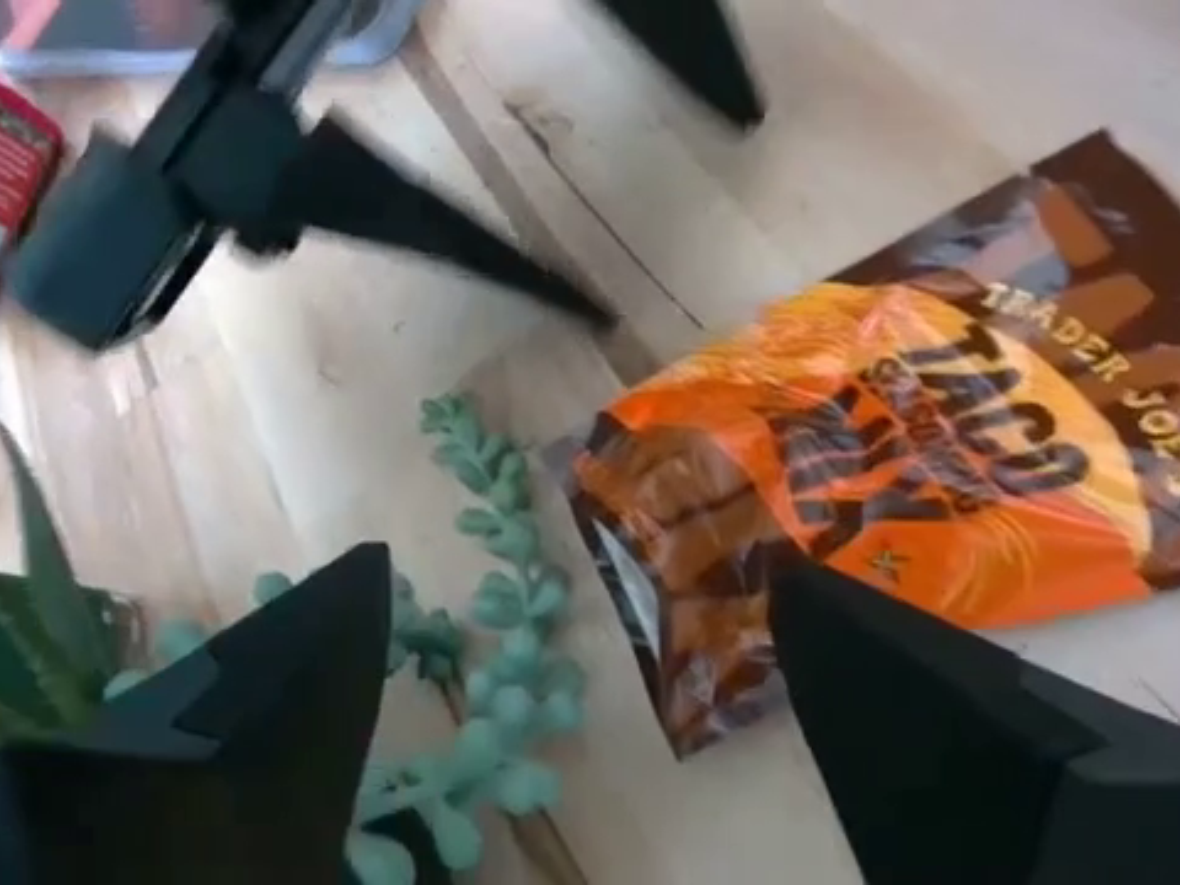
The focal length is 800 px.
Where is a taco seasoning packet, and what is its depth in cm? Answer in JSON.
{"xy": [987, 426], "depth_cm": 14.0}
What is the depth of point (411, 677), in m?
0.178
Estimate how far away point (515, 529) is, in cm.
17.1
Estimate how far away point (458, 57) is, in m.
0.229
